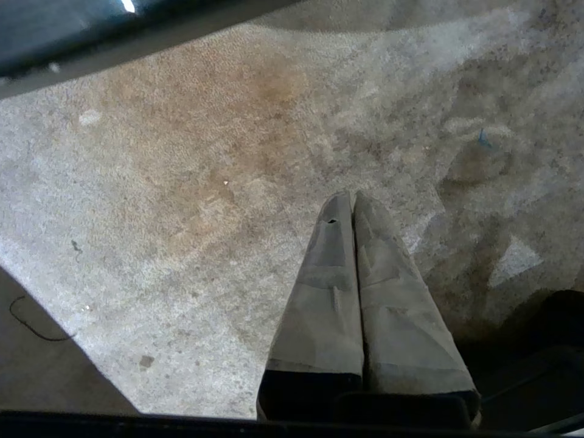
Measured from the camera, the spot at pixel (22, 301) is 568 mm away.
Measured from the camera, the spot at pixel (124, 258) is 534 mm away.
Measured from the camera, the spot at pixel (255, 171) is 484 mm away.
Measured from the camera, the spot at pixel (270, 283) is 526 mm away.
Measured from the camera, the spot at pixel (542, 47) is 416 mm away.
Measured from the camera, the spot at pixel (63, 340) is 583 mm away.
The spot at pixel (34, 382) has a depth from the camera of 610 mm.
